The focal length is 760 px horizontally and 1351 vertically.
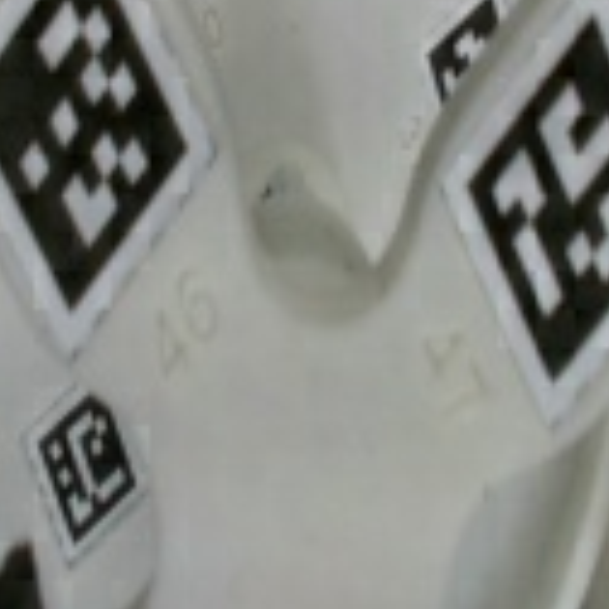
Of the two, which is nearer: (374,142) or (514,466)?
(514,466)

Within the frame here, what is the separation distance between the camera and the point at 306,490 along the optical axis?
0.338ft

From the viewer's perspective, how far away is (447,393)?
0.102 m

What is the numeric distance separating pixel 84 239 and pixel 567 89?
6.3 centimetres

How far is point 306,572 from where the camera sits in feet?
0.343

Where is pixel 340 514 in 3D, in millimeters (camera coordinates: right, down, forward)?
(5, 16, 104)

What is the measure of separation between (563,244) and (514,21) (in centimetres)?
1.8

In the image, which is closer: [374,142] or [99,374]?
[99,374]

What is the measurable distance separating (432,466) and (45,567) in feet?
0.504

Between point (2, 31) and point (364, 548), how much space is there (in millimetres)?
60

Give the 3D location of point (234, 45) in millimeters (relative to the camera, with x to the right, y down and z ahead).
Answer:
(-19, -40, 208)

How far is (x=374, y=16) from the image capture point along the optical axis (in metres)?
0.209

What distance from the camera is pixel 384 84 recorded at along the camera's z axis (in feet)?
0.696

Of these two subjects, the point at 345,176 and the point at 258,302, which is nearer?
the point at 258,302

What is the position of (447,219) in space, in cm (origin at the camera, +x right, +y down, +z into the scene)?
(1.8, -0.6, 9.8)

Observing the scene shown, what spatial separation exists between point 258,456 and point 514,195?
0.039 meters

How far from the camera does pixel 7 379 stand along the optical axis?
21.5 centimetres

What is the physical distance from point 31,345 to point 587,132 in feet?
0.536

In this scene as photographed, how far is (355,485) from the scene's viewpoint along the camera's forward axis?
0.103 meters

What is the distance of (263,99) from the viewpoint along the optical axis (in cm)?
21.0

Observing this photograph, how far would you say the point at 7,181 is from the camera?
0.317 feet
